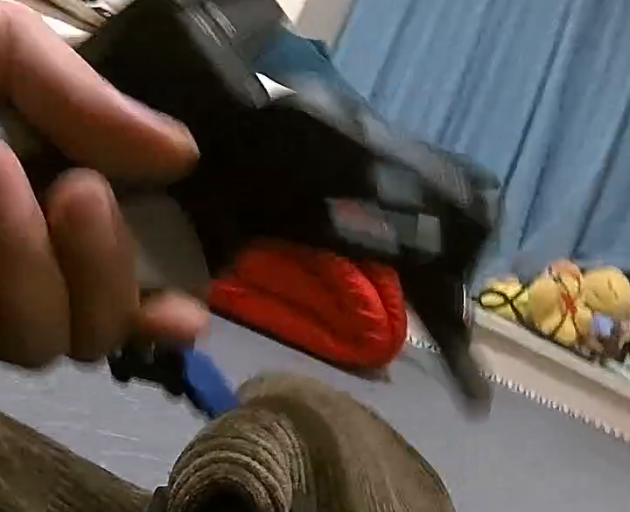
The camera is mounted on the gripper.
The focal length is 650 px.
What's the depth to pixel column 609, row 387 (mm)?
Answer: Roughly 1594mm from the viewpoint.
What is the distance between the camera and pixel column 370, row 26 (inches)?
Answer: Pixel column 370, row 26 sits about 92in away.
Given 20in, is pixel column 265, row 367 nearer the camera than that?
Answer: no
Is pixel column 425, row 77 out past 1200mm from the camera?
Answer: yes
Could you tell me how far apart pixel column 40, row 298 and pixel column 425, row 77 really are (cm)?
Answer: Best guess: 231cm.
